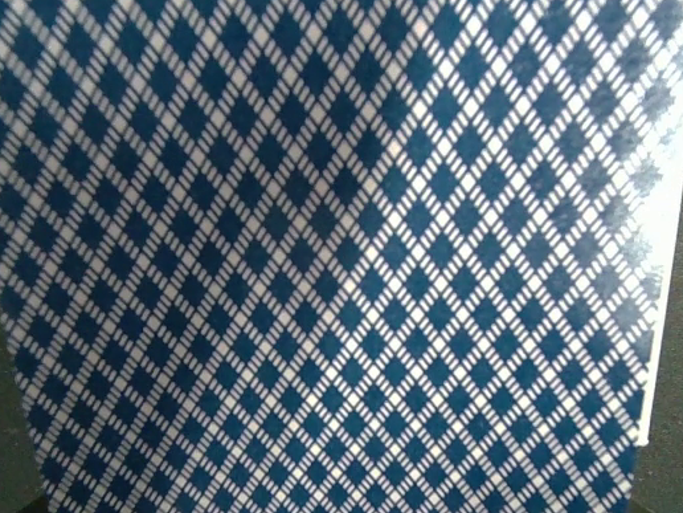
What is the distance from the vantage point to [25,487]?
0.340 ft

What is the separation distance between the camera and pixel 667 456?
0.327 ft

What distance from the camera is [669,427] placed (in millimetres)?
98

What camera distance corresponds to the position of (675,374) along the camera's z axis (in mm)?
96

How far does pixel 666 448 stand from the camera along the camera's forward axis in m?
0.10

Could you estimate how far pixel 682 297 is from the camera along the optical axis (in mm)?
93
